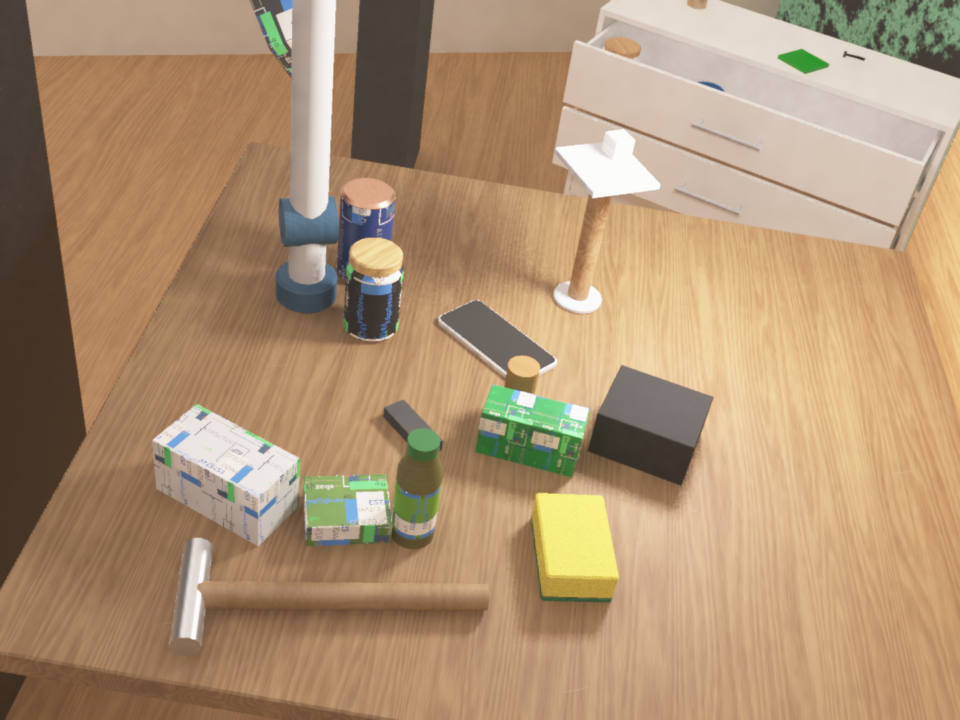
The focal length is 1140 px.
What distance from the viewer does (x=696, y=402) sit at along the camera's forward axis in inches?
48.80

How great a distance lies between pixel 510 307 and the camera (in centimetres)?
142.5

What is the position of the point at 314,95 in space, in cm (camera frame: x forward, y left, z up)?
(119.7, 17.4, 27.8)

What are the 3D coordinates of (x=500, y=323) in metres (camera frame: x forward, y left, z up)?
(1.384, -0.025, 0.044)

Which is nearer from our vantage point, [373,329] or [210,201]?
[373,329]

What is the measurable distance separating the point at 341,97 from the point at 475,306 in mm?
2512

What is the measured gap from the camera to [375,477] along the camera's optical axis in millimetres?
1138

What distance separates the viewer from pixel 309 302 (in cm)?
135.1

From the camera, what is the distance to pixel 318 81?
1.188 metres

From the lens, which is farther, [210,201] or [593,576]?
[210,201]

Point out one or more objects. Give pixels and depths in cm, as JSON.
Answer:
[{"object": "jar", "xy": [373, 289], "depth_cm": 128.3}, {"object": "phone", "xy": [492, 337], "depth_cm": 136.2}]

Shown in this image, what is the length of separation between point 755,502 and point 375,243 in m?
0.511

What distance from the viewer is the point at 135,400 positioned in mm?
1219

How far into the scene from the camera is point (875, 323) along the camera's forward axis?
1.496 m

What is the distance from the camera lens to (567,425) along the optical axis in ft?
3.885

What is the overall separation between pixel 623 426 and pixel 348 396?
306 millimetres

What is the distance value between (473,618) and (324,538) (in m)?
0.163

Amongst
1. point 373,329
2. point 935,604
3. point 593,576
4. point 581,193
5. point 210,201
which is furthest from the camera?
point 210,201
